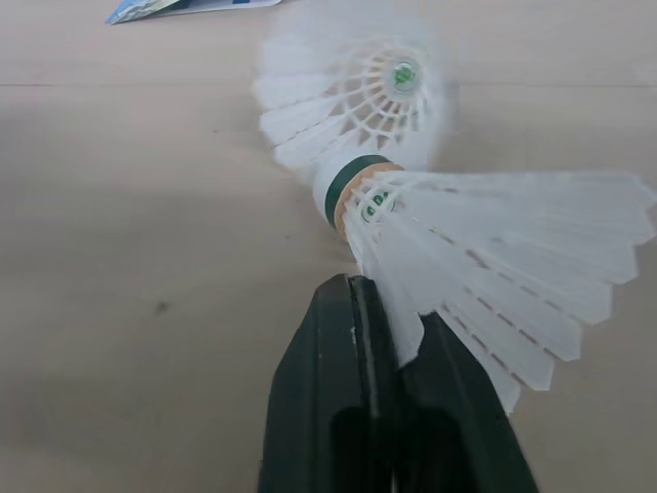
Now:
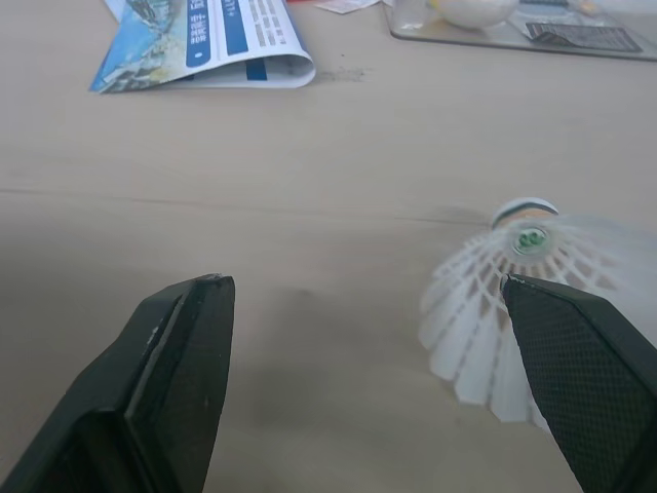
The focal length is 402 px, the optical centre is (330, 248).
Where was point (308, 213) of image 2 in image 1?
[232, 84]
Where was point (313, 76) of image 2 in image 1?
out of view
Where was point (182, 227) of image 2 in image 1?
[134, 97]
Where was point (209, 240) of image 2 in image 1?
[150, 104]
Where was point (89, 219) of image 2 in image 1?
[74, 96]
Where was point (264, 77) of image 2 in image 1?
[247, 1]
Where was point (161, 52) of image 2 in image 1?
out of view
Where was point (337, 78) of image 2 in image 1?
out of view
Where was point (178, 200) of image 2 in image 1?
[139, 82]
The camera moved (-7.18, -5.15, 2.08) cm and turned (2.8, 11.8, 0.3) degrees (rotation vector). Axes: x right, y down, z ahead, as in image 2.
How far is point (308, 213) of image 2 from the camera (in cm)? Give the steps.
Same point in image 1: (232, 84)
Lens distortion: small
Without the rotation = (232, 84) rotated by (-2.8, -11.8, -0.3) degrees = (140, 96)
Disparity in x = 140 - 308 = -168 px
Pixels from centre = 140 - 330 = -190 px
Depth = (focal length × move right - pixels from centre × move ahead) / disparity = (402 × (-7.18) - (-190) × 2.08) / (-168) = (-2886.36 - (-395.2)) / (-168) = -2491.16 / (-168) = 14.8 cm
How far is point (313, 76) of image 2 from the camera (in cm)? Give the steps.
Same point in image 1: out of view, so can't triangulate
Depth by eye ≈ 23.1 cm
